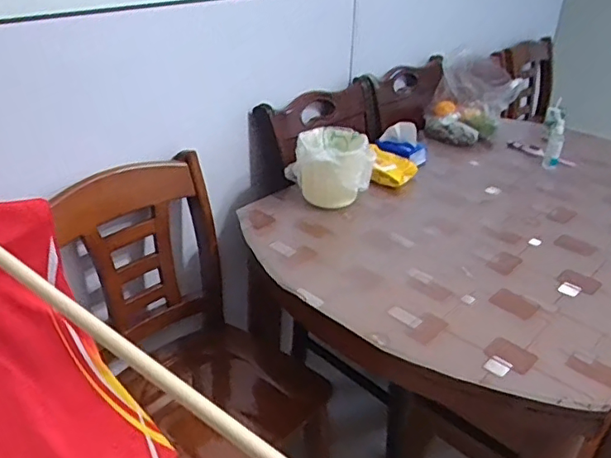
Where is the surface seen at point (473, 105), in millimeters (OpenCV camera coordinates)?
(488, -360, 1621)

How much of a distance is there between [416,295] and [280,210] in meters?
0.400

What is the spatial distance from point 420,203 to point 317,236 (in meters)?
0.309

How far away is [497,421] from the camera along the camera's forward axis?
918mm

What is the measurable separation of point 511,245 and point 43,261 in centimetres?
91.8

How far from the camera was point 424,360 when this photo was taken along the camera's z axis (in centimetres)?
91.5

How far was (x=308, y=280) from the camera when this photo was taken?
108.6cm

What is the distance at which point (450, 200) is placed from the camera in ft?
4.572

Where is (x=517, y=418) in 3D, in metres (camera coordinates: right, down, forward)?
(0.337, 0.302, 0.889)

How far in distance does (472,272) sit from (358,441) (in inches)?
26.67

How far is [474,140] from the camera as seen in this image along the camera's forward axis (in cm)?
160.3

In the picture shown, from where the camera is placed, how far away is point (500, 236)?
4.071 feet

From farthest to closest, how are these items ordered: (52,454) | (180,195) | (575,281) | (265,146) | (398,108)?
(398,108)
(265,146)
(180,195)
(575,281)
(52,454)

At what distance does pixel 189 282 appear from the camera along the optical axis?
140.9 cm

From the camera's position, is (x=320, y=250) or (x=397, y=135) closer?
(x=320, y=250)

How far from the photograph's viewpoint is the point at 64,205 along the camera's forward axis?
3.648ft

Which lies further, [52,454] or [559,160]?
[559,160]

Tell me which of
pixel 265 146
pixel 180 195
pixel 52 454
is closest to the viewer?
pixel 52 454

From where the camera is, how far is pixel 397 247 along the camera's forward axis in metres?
1.204

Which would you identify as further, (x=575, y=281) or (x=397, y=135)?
(x=397, y=135)

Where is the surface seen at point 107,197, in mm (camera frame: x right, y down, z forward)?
(-417, -66, 1161)

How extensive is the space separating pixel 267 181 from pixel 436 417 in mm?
686

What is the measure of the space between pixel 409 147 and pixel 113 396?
93.8 centimetres
